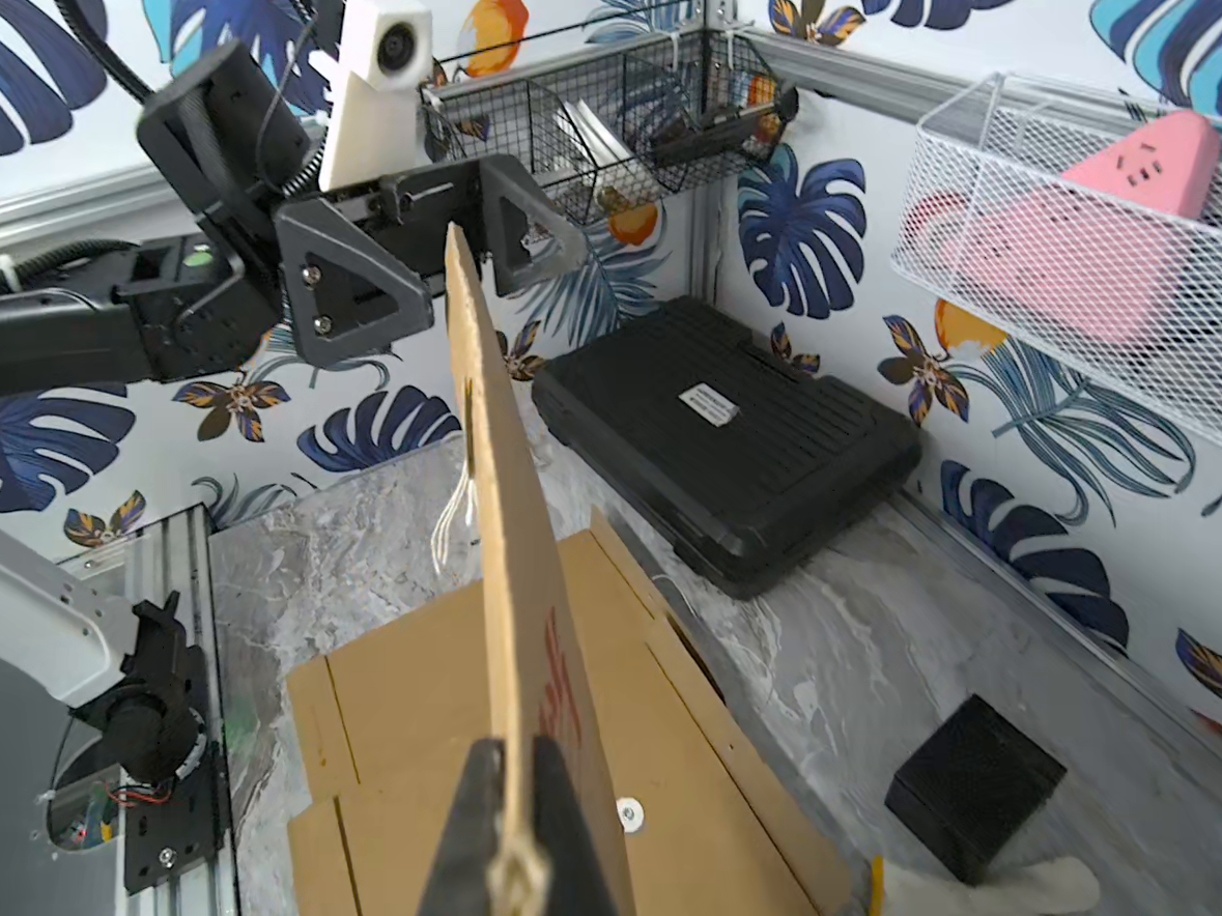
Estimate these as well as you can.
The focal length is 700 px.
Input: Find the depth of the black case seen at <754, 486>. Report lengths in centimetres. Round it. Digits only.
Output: 70
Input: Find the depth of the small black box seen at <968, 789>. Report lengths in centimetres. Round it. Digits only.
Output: 50
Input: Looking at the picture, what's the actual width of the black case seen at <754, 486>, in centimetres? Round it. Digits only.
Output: 36
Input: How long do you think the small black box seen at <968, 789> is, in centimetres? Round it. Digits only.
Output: 11
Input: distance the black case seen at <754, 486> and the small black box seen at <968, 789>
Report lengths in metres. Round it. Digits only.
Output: 0.28
